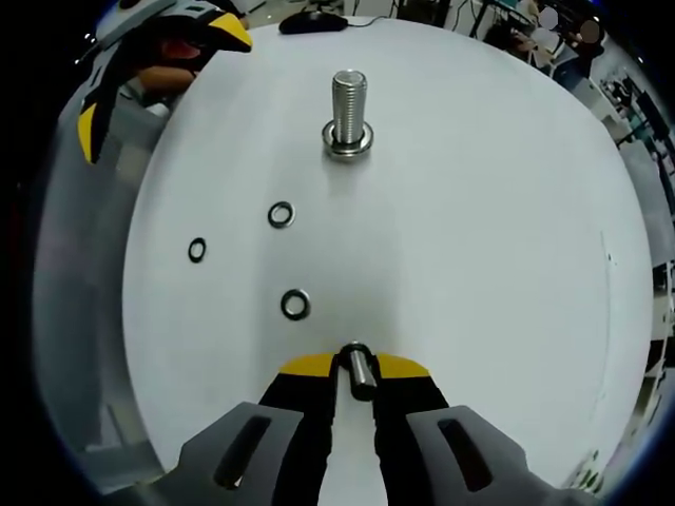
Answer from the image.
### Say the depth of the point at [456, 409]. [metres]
0.053

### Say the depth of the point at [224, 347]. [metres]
0.126

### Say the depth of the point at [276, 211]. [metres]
0.144

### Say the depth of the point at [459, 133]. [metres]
0.159

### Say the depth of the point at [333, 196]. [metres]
0.146

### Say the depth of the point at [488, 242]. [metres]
0.139

